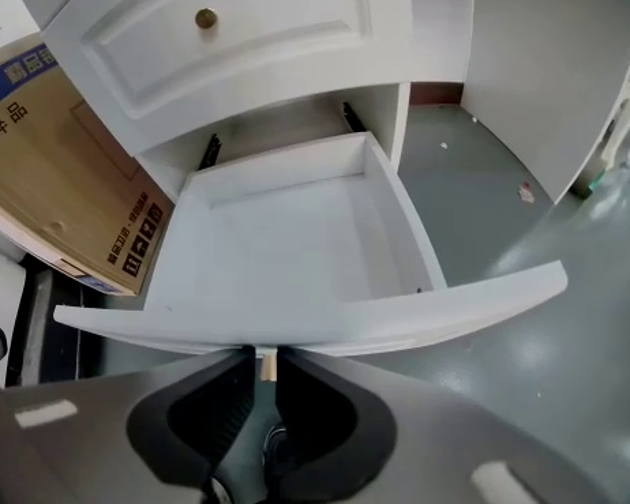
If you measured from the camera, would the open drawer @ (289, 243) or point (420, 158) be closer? the open drawer @ (289, 243)
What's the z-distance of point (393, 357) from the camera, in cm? approx. 32.0 centimeters
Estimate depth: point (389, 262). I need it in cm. approx. 26.5 centimeters
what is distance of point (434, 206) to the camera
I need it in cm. approx. 47.5 centimeters
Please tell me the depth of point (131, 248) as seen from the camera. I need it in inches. approx. 16.6 inches
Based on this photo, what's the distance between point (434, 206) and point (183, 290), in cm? approx. 55.4 centimeters
